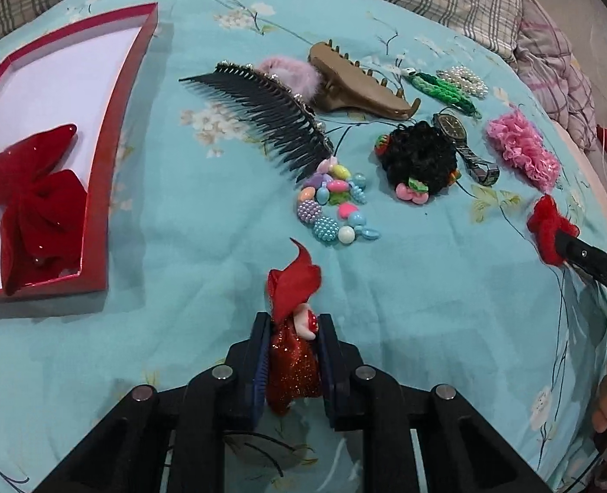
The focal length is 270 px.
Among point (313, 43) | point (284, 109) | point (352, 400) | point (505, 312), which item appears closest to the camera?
point (352, 400)

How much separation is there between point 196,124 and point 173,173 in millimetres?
39

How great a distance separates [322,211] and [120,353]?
0.125m

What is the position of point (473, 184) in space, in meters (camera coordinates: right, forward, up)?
(0.128, 0.168, 0.048)

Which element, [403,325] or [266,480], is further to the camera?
[403,325]

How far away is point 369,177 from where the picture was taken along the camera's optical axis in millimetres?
163

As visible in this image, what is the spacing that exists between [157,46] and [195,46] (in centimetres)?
3.8

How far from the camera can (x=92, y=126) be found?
4.76 inches

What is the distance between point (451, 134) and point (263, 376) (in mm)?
226

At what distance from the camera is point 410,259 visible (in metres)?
0.138

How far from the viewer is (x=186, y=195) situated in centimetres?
12.6

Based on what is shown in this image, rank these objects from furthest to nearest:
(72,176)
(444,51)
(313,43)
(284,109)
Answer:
(444,51) → (313,43) → (284,109) → (72,176)

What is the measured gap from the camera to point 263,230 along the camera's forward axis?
0.435ft

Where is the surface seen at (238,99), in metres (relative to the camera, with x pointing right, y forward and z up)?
(-0.043, 0.159, 0.101)

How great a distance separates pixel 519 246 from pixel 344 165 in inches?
5.59

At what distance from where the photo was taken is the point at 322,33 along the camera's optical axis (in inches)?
8.73

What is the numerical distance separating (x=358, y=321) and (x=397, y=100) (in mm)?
162

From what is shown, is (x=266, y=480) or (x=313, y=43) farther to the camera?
(x=313, y=43)

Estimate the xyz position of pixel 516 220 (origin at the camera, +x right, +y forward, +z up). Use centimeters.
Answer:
(16.6, 15.9, 2.1)

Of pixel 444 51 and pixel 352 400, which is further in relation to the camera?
pixel 444 51

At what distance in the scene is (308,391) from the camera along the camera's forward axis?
3.68 inches

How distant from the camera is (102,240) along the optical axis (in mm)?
98

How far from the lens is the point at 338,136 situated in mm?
174
